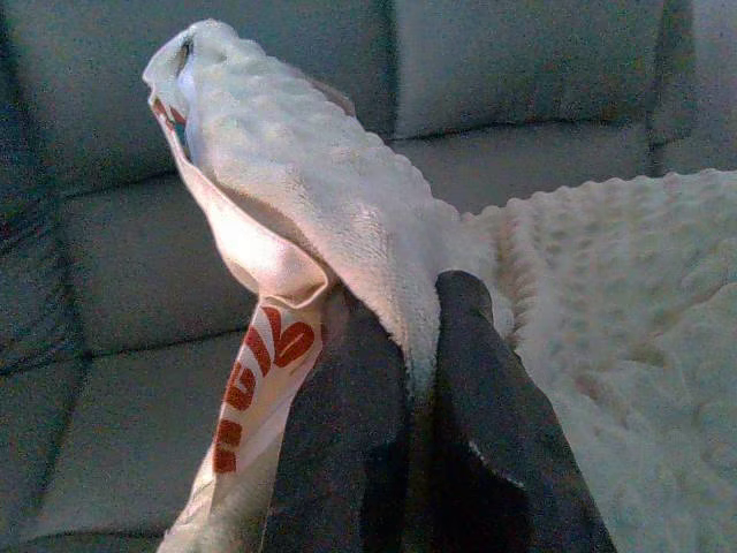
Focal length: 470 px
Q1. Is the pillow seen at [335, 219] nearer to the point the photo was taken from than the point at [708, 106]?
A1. yes

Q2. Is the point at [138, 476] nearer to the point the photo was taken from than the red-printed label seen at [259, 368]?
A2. no

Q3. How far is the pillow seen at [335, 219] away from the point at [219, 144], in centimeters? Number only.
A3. 6

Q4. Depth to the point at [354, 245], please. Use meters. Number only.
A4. 0.08

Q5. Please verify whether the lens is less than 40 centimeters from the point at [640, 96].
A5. no

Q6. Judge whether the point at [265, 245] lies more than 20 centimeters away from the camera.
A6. no

